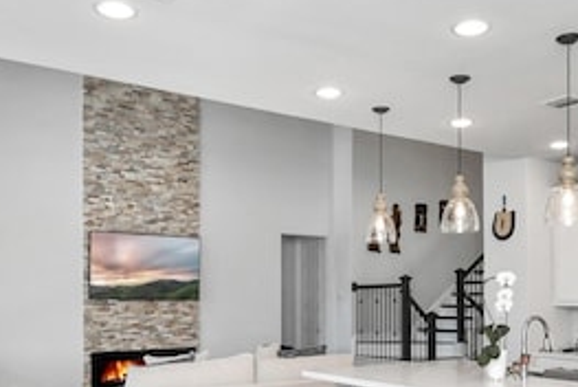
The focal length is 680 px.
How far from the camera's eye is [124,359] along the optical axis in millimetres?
7982

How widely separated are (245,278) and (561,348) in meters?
4.31

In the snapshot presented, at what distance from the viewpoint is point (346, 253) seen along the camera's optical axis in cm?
962

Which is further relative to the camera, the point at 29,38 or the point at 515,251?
the point at 515,251

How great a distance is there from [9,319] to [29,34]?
470cm

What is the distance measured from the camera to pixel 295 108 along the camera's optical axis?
4.95 metres

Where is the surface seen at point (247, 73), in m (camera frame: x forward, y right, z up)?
(4.21, -0.23, 0.68)

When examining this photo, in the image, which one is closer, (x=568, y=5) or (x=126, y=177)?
(x=568, y=5)

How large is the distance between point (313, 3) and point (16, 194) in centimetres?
559

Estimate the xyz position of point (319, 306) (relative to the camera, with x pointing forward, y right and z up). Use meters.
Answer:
(9.74, 0.46, -1.65)

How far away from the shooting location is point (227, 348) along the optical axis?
873 centimetres

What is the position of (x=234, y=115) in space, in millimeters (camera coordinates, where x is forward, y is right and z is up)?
(9327, -688, 974)

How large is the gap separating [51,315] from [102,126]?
2.26m

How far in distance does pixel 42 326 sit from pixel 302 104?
449 centimetres

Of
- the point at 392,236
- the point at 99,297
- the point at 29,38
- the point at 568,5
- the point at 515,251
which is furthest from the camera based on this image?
the point at 99,297

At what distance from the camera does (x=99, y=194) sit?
826 cm

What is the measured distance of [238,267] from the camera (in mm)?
9023

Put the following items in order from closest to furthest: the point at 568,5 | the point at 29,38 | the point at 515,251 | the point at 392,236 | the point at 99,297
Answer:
the point at 568,5 → the point at 29,38 → the point at 392,236 → the point at 515,251 → the point at 99,297

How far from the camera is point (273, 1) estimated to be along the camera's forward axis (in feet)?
10.5

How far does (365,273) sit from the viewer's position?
9.82 metres

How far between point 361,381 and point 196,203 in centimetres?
544

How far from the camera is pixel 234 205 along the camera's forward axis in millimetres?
9152

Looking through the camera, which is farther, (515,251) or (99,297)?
(99,297)
